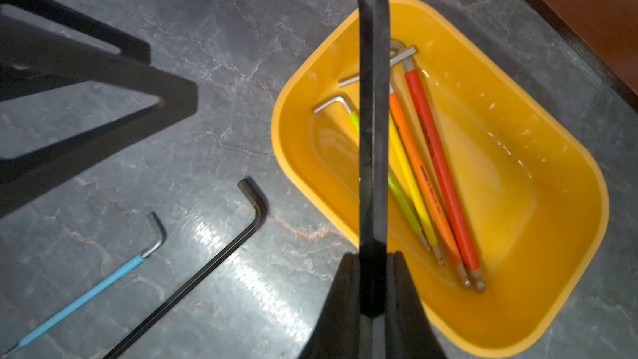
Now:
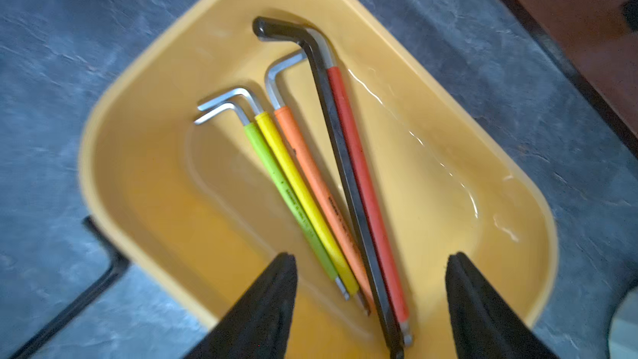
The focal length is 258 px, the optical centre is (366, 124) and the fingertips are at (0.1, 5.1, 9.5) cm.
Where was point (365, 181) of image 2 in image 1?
[441, 155]
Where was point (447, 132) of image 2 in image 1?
[508, 115]
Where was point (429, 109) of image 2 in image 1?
[495, 98]
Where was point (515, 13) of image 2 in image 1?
[557, 29]
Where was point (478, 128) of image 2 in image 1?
[540, 108]
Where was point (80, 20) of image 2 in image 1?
[235, 41]
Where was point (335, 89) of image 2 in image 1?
[413, 86]
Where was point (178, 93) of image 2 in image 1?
[310, 91]
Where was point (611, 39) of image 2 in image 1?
out of view
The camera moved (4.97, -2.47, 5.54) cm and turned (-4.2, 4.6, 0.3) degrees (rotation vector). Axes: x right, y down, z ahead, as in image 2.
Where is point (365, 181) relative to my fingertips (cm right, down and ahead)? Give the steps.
In image 1: (441, 155)
Lens distortion: small
Corrected for the turn = (441, 155) rotated by (4.2, -4.6, -0.3) degrees = (419, 135)
Parallax in x = 419 - 365 = 54 px
Pixels from centre = 419 - 366 = 53 px
Depth = (focal length × move right - pixels from centre × move ahead) / parallax = (258 × 4.97 - 53 × 5.54) / 54 = (1282.26 - 293.62) / 54 = 988.64 / 54 = 18.3 cm
Right of the camera ≈ -0.1 cm
Down from the camera ≈ 3.8 cm
Offset = (right, down, depth) - fingertips = (-0.1, 3.8, 18.3) - (0.1, 5.1, 9.5) = (-0.2, -1.3, 8.8) cm
Would closing now pinch that exact spot? no
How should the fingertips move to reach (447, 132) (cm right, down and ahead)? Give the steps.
In image 1: (508, 115)
Lens distortion: small
Corrected for the turn = (508, 115) rotated by (4.2, -4.6, -0.3) degrees = (483, 96)
Parallax in x = 483 - 447 = 36 px
Pixels from centre = 483 - 366 = 117 px
Depth = (focal length × move right - pixels from centre × move ahead) / parallax = (258 × 4.97 - 117 × 5.54) / 36 = (1282.26 - 648.18) / 36 = 634.08 / 36 = 17.6 cm
Right of the camera = (x - centre x) × depth / focal length = (447 - 366) × 17.6 / 258 = 5.5 cm
Down from the camera = (y - centre y) × depth / focal length = (132 - 124) × 17.6 / 258 = 0.5 cm
Offset = (right, down, depth) - fingertips = (5.5, 0.5, 17.6) - (0.1, 5.1, 9.5) = (5.4, -4.6, 8.1) cm
Would closing now pinch that exact spot? no
